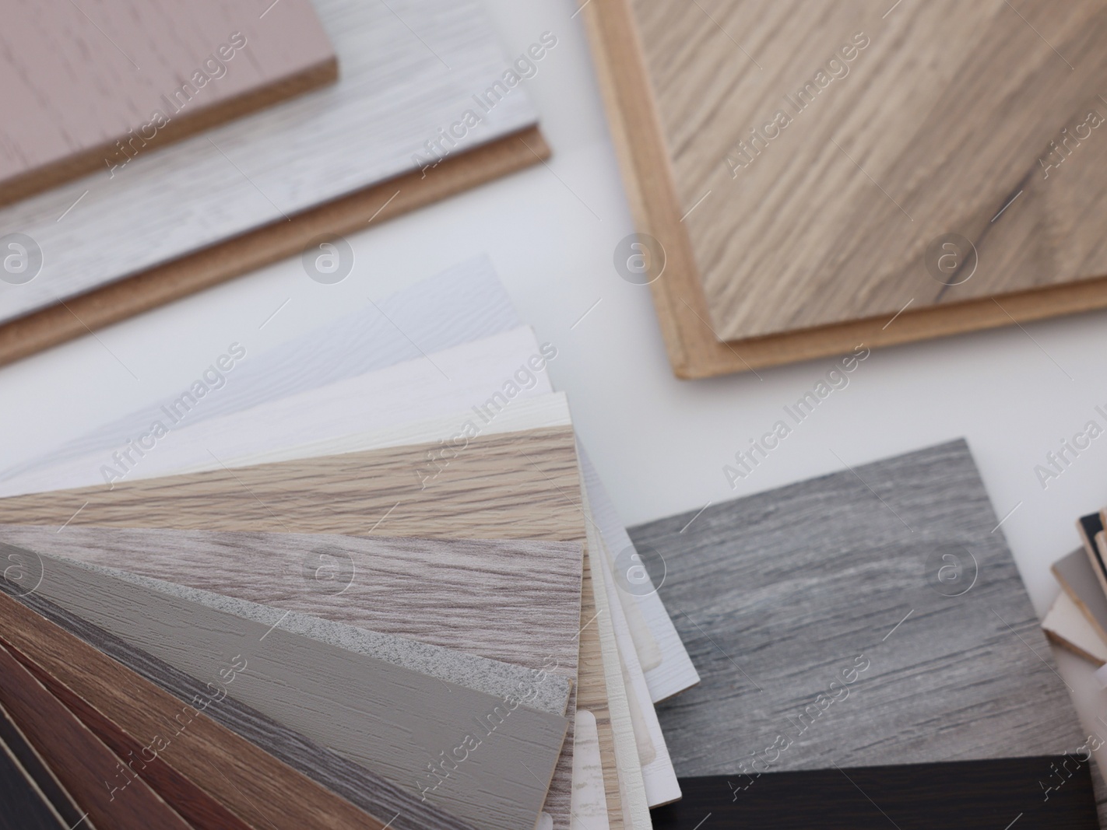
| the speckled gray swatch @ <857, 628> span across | 0.086 m |
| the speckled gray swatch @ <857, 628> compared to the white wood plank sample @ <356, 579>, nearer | the white wood plank sample |
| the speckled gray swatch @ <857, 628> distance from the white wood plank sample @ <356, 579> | 0.119 m |
